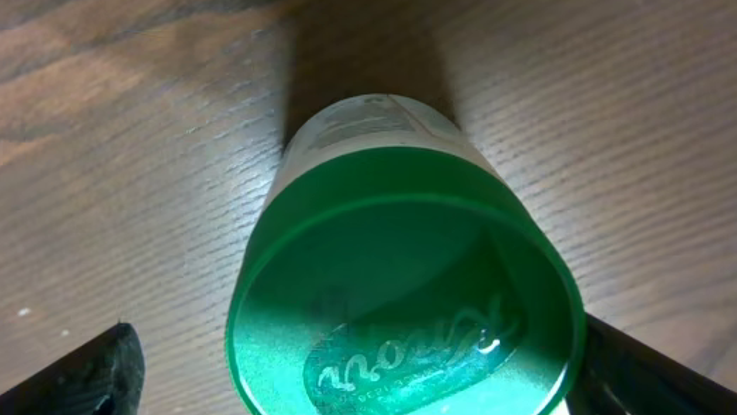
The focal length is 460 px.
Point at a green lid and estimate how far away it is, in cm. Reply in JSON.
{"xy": [405, 326], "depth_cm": 7.9}
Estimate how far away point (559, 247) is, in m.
0.17
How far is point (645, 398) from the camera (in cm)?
6.2
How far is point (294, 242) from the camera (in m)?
0.07
